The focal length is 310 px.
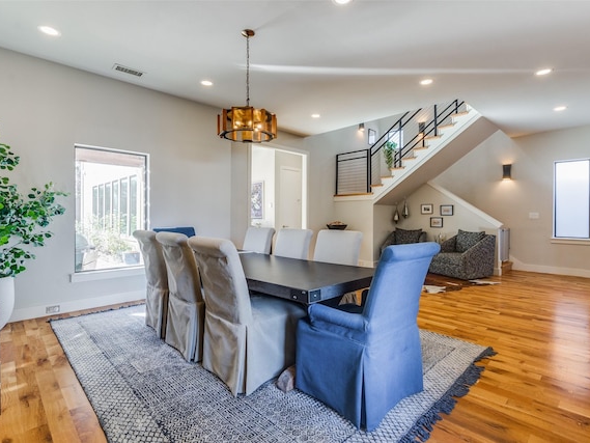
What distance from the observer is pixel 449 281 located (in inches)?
216

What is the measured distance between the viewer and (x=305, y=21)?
2.72m

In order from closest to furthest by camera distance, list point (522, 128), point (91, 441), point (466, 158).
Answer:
point (91, 441), point (522, 128), point (466, 158)

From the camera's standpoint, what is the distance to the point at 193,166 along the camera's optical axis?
4.81 meters

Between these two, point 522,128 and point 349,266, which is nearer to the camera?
point 349,266

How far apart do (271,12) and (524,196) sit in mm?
6513

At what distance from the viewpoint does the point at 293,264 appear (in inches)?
113

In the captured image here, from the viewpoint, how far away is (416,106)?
478 cm

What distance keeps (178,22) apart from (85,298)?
328 centimetres

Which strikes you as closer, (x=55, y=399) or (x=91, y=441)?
(x=91, y=441)

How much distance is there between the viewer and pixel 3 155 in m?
3.04

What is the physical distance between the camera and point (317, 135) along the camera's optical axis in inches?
277

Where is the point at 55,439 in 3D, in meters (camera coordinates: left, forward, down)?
(1.25, 1.67, 1.14)

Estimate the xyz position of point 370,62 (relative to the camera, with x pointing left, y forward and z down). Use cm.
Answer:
(-83, 342, -173)

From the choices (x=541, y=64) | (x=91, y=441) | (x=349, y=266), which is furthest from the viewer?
(x=541, y=64)

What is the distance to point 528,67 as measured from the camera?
3494 mm

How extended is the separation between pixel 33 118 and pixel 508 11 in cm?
475

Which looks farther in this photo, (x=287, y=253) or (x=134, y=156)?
(x=134, y=156)

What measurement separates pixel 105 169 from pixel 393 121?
25.8 feet

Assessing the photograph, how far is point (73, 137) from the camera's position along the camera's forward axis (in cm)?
379

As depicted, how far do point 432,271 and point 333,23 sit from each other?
196 inches

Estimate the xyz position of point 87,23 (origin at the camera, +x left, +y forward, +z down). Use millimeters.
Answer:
(1834, 2837, -1754)

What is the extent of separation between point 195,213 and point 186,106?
5.22ft
